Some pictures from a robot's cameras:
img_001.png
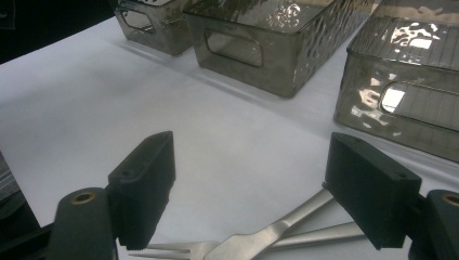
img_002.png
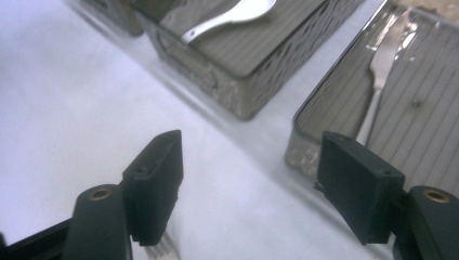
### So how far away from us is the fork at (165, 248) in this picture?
approximately 204 mm

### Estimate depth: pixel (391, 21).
approximately 282 mm

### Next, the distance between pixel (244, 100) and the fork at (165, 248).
approximately 147 mm

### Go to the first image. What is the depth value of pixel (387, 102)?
approximately 237 mm

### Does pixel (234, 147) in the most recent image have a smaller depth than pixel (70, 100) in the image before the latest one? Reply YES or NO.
YES

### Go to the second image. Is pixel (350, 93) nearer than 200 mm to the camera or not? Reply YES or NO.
NO

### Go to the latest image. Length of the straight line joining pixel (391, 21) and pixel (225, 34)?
approximately 201 mm

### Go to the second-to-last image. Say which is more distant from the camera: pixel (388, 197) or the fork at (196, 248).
the fork at (196, 248)

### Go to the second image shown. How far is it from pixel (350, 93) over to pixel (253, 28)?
approximately 142 mm

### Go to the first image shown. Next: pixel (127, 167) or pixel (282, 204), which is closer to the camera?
pixel (127, 167)

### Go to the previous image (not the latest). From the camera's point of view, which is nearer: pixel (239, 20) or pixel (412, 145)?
pixel (412, 145)

